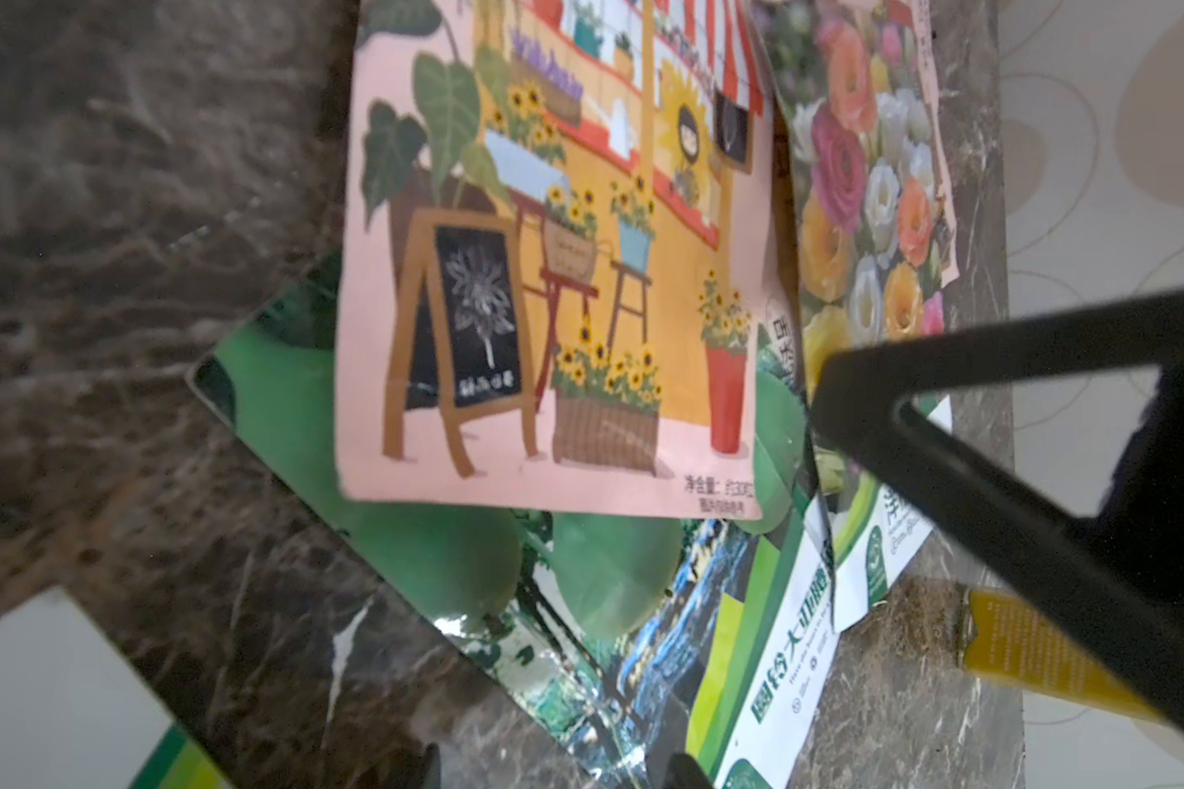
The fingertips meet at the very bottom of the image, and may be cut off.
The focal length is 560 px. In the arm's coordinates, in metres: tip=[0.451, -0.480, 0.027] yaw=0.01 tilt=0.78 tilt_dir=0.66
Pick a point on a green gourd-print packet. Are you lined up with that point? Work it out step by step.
Green gourd-print packet: pixel (444, 560)
Where the gripper would land if lowered straight down: (493, 746)
Error right in the image ≈ -0.011 m
Error up in the image ≈ 0.035 m
Image right, in the arm's axes = (cos(yaw), sin(yaw)) = (cos(0.01), sin(0.01)) = (1.000, 0.010)
Image up, in the arm's axes = (-sin(yaw), cos(yaw)) = (-0.010, 1.000)
Move = error right × image right + error up × image up = -0.011 × (1.000, 0.010) + 0.035 × (-0.010, 1.000) = (-0.011, 0.035) m
New position = tip + move = (0.451, -0.480) + (-0.011, 0.035) = (0.440, -0.445) m
Length of the move = √((-0.011)² + 0.035²) = 0.037 m
Lined up (within 0.02 m)? 0.037 ≥ 0.02, so no
